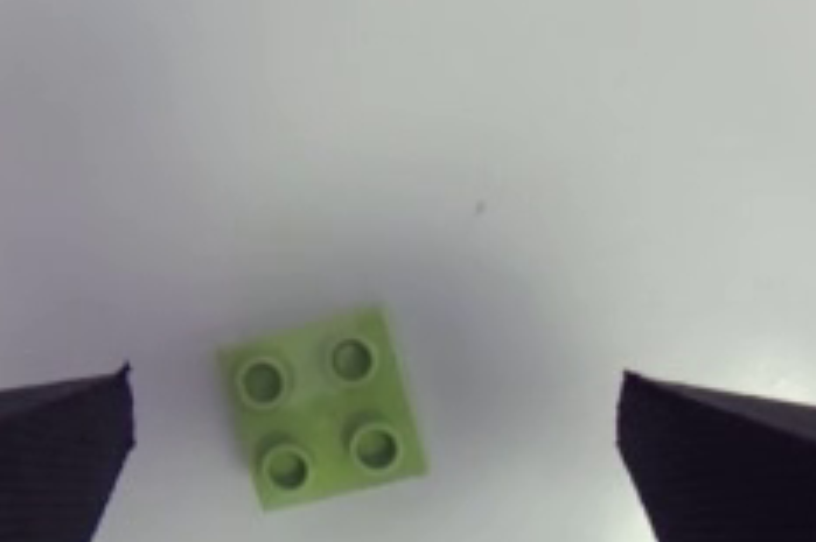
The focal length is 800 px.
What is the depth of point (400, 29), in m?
0.166
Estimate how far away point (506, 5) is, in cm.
16.6
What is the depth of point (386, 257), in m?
0.160
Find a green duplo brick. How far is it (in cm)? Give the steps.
Position in the image: (330, 414)
Edges: (297, 327), (344, 491)
Size in pixels = sqrt((344 - 297)^2 + (491 - 327)^2) = 171 px
Physical size ≈ 3.1 cm
Depth = focal length * physical size / size in pixels = 800 * 3.1 / 171 = 14.5 cm
